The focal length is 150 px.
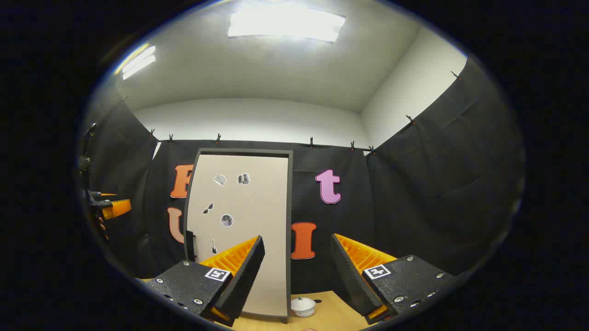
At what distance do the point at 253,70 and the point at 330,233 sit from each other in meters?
2.156

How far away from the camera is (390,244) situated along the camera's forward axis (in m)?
0.721

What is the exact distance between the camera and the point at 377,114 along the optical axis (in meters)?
1.746

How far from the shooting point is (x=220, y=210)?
1.409 feet

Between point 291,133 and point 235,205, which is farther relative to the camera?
point 291,133

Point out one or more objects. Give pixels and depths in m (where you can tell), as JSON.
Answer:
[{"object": "cabinet", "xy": [239, 230], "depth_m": 0.414}, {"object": "counter", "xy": [331, 315]}]

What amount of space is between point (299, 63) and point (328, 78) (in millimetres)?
474

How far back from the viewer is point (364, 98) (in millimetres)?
1914

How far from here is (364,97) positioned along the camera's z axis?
1.906m

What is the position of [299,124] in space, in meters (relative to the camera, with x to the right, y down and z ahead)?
(0.052, -0.661, 1.860)

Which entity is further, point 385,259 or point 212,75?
point 212,75

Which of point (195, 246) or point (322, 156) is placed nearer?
point (195, 246)

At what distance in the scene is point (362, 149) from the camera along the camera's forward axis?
124.5 centimetres

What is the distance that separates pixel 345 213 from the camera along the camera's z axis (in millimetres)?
981

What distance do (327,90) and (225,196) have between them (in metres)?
2.111

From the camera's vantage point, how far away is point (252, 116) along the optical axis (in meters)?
1.741

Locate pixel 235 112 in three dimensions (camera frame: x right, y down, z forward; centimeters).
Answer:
(-79.9, -85.2, 170.8)

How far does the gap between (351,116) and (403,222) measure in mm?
1984
